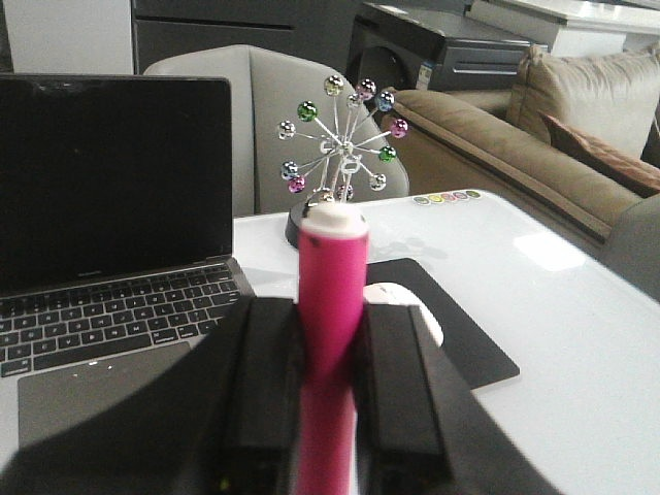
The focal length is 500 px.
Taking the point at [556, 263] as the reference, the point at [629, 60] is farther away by 1221 millimetres.
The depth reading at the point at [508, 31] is 2164 millimetres.
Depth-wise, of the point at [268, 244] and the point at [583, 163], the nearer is the point at [268, 244].
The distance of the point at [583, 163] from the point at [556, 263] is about 662 millimetres.
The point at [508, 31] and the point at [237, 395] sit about 2376 millimetres from each other.
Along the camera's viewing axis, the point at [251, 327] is 101 millimetres out.
